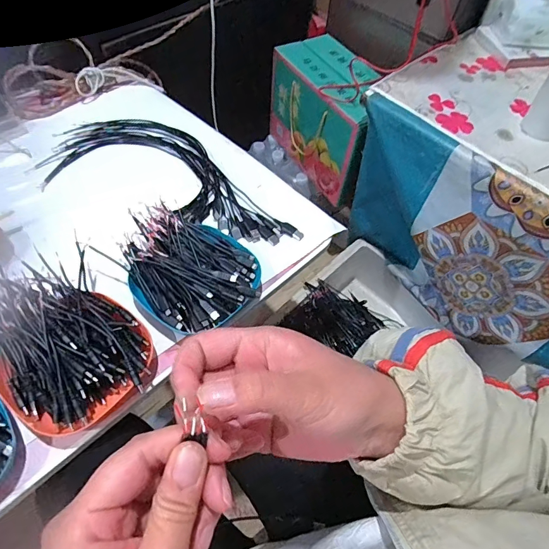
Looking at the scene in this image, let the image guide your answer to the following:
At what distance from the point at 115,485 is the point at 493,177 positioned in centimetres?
68.0

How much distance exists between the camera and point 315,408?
0.674 feet

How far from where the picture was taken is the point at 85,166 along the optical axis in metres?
0.607

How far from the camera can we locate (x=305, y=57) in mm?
911

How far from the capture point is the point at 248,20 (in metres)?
0.946

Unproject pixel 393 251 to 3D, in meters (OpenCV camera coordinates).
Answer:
(0.289, -0.056, 0.971)

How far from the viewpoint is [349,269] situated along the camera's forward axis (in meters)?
1.100

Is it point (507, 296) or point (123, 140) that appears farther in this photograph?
point (507, 296)

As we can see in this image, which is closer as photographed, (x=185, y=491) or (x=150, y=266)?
(x=185, y=491)

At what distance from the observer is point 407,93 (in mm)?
741

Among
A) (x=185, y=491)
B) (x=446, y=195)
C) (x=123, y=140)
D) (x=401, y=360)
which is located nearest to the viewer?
(x=185, y=491)

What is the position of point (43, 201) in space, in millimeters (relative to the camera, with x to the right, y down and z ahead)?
(-330, -104, 569)

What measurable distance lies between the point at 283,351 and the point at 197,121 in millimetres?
574

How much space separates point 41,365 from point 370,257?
2.593 ft

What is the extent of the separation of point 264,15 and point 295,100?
8.61 inches

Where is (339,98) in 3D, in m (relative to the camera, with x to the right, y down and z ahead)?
(0.136, -0.368, 0.836)

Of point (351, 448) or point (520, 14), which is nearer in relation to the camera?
point (351, 448)

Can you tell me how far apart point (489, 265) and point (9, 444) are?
76.4cm

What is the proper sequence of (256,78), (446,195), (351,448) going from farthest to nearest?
1. (256,78)
2. (446,195)
3. (351,448)

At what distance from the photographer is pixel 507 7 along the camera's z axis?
80.2 centimetres

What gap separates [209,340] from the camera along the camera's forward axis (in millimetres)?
232

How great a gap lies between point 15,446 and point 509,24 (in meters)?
1.069

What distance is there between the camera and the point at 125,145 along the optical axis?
62.7 centimetres
